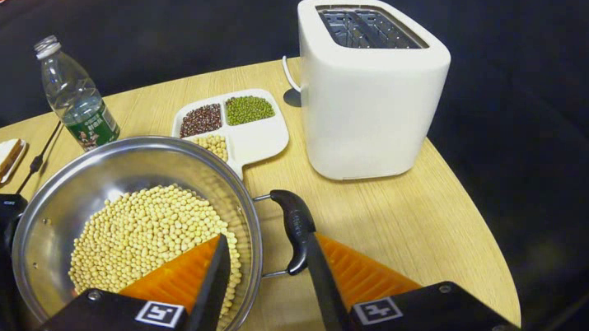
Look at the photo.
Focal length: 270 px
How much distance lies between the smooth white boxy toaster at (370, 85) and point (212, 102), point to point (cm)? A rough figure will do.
28 centimeters.
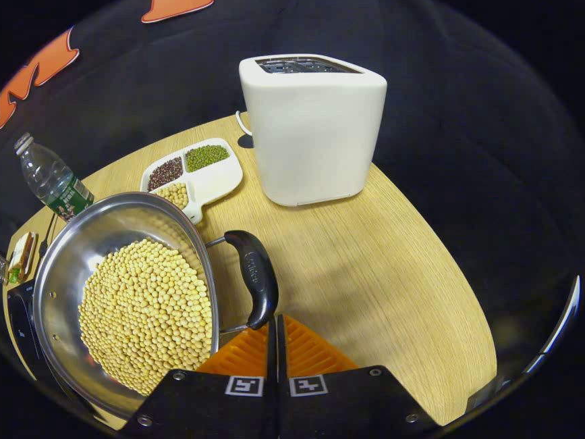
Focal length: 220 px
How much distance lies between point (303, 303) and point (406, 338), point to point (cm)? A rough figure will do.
11 centimeters.
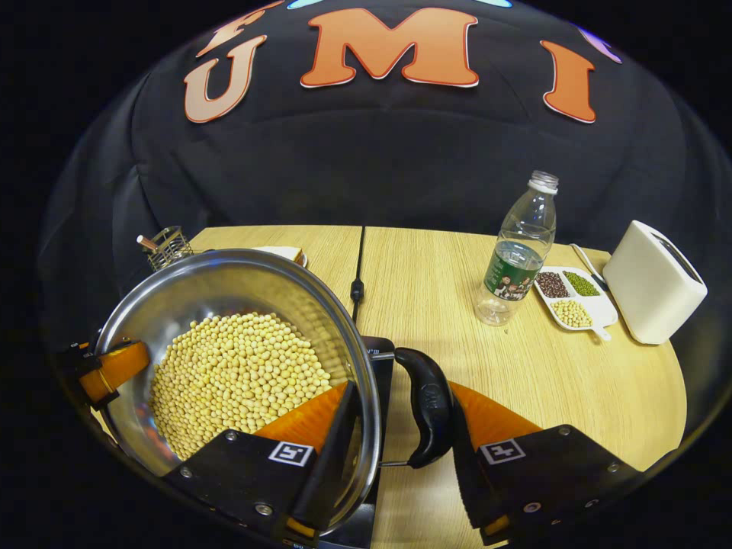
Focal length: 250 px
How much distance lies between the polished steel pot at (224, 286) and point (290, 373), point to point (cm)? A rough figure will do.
12 centimeters.
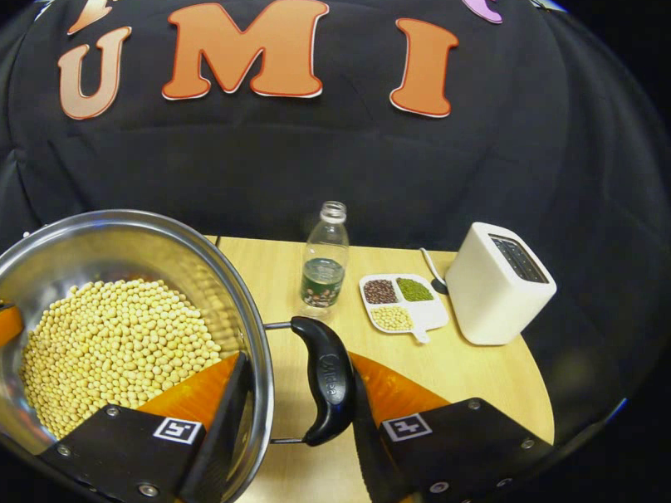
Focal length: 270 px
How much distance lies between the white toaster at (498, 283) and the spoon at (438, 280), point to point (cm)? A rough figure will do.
21 centimeters.
